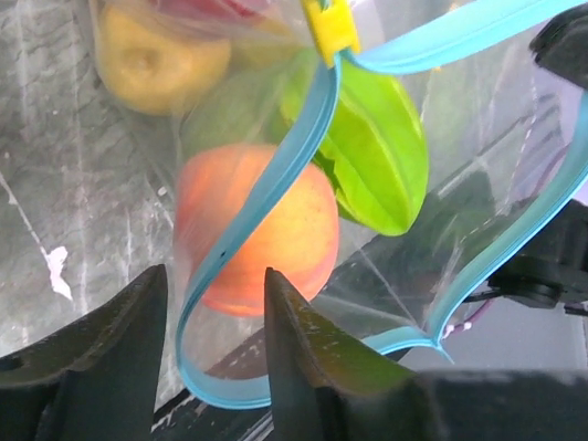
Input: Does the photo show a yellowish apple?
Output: yep
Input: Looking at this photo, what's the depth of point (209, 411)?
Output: The camera is 13.6 inches from point (209, 411).
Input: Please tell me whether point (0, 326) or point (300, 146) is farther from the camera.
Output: Point (0, 326) is the more distant one.
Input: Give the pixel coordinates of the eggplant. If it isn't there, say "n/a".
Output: n/a
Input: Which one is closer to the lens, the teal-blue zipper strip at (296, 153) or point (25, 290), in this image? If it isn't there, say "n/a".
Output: The nearer one is the teal-blue zipper strip at (296, 153).
